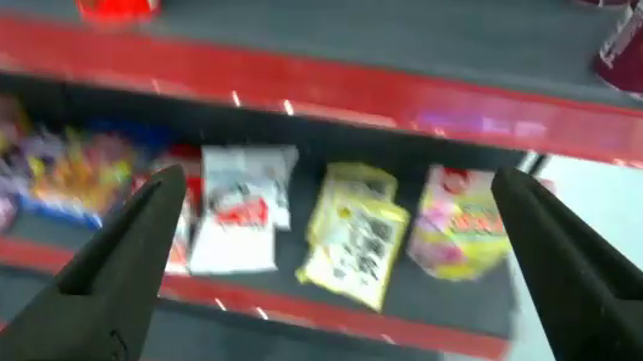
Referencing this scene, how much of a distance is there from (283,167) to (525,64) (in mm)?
480

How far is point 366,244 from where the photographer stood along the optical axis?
66.4 centimetres

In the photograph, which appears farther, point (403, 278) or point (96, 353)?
point (403, 278)

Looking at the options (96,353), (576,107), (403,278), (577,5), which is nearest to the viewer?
(96,353)

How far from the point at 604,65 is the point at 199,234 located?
564mm

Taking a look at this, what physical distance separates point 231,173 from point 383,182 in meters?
0.282

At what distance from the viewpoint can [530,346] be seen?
111.3cm

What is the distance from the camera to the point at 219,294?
2.078ft

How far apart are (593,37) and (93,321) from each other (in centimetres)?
41.5

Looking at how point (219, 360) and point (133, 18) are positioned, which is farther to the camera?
point (219, 360)

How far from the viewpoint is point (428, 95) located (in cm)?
30.0

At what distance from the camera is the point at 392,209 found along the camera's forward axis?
0.719m

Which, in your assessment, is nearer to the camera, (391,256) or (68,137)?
(391,256)

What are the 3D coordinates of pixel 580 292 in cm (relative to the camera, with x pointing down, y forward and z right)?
(2.4, 8.5, 5.4)

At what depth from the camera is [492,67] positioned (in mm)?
307

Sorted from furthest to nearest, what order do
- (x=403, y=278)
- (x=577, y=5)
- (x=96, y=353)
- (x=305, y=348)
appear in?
(x=305, y=348)
(x=403, y=278)
(x=577, y=5)
(x=96, y=353)

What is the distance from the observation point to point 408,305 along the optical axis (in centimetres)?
62.8

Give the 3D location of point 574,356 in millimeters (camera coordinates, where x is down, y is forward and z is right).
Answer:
(38, 88, 55)

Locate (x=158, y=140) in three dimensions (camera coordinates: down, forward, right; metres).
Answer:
(-0.078, 0.789, -0.324)

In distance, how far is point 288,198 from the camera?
0.738 m

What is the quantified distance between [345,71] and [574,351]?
0.245m

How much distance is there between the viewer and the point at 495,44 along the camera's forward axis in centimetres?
33.4

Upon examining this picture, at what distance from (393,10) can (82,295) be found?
0.357m
